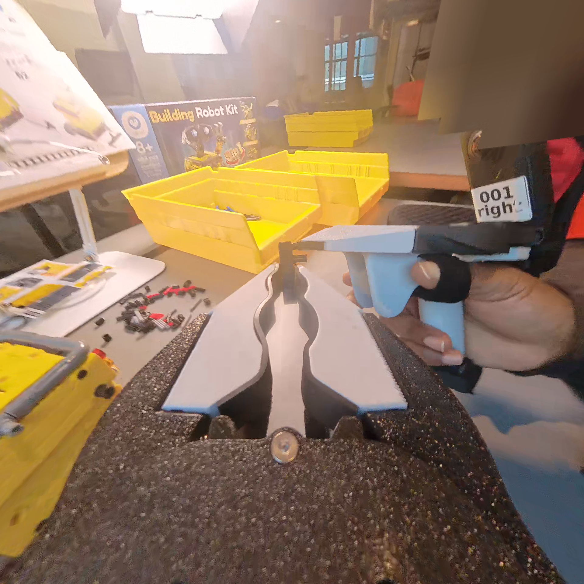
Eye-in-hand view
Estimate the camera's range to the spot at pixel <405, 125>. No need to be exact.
Approximately 128 centimeters.
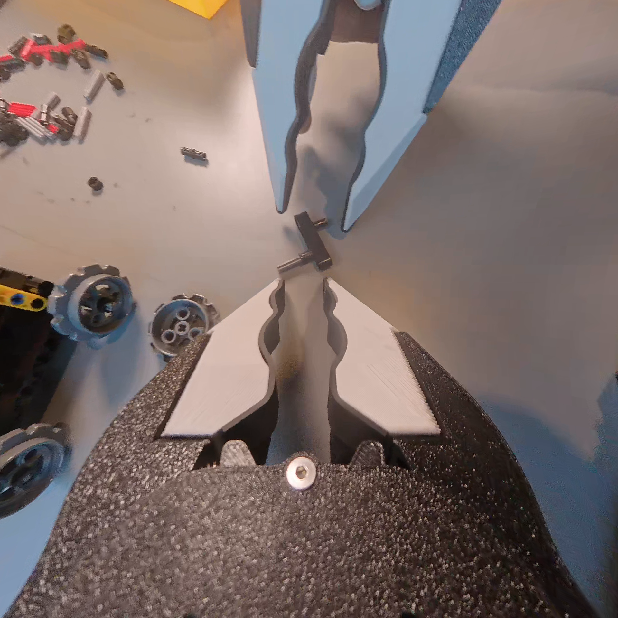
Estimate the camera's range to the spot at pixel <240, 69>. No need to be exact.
Approximately 19 centimeters.
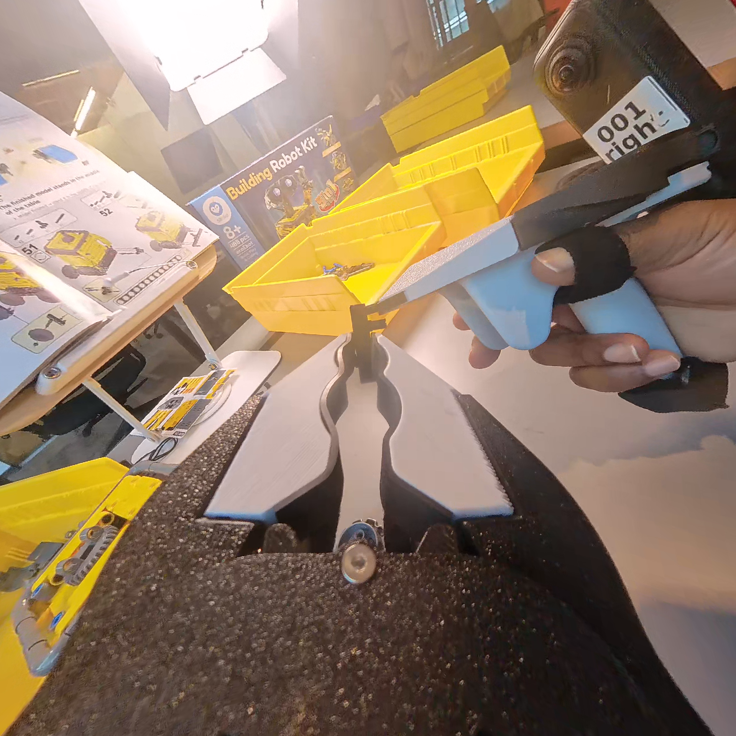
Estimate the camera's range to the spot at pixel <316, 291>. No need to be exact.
Approximately 36 centimeters.
